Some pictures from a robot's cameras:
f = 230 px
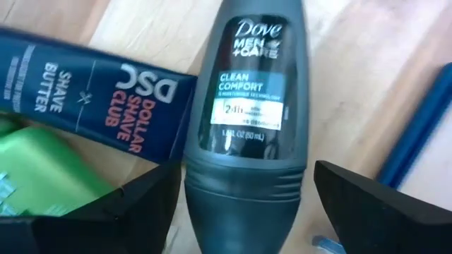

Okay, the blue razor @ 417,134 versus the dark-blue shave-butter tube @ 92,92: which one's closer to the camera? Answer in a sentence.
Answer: It looks like the dark-blue shave-butter tube is nearer.
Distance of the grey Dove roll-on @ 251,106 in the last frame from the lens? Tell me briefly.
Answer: About 79 mm.
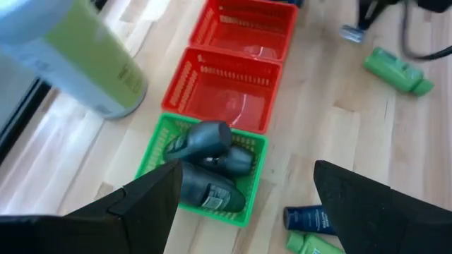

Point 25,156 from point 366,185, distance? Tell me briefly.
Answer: Estimated: 493 mm.
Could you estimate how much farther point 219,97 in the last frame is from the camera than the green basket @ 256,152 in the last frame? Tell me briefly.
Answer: Close to 70 mm.
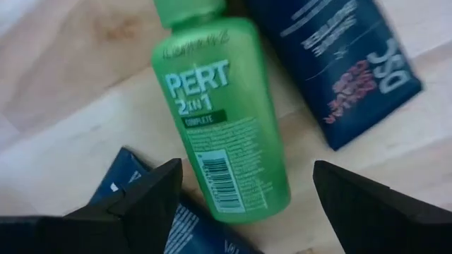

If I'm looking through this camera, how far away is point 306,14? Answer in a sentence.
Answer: The camera is 69 mm from point 306,14.
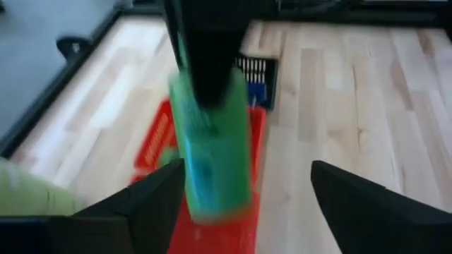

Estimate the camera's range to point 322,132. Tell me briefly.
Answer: 347 mm from the camera.
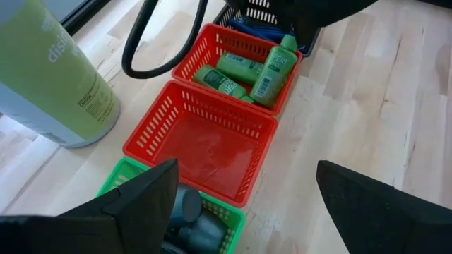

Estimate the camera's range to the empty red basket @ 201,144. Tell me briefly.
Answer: 321 mm, roughly.
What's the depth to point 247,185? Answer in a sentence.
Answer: The camera is 250 mm from point 247,185.
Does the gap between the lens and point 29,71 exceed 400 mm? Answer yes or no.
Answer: no
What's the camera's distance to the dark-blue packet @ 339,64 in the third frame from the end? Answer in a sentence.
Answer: It's 80 mm away.
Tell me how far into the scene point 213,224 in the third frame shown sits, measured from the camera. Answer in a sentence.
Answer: Point 213,224 in the third frame shown sits about 118 mm away.
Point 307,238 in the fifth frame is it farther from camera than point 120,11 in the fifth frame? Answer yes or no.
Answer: no
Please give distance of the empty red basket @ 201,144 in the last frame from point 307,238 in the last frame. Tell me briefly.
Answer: Roughly 178 mm.
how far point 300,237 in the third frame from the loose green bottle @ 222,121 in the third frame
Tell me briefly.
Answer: Around 102 mm.
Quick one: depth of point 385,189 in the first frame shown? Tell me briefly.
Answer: Depth: 74 mm.
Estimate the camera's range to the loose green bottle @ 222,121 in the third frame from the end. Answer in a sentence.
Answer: It's 79 mm away.
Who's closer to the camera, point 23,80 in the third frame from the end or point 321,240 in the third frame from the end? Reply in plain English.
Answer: Point 23,80 in the third frame from the end, I think.
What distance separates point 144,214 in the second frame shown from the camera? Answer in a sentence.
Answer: The camera is 69 mm from point 144,214 in the second frame shown.
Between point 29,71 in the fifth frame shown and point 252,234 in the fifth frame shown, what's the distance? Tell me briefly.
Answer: About 282 mm.
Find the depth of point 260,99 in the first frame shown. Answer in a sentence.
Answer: It's 79 mm away.
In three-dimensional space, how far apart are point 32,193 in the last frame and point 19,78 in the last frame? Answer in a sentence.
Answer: It's about 173 mm.
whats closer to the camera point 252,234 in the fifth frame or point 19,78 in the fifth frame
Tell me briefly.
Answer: Should be point 19,78 in the fifth frame.
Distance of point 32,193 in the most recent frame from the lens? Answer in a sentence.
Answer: I'd say 294 mm.
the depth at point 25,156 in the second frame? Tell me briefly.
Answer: 381 mm.
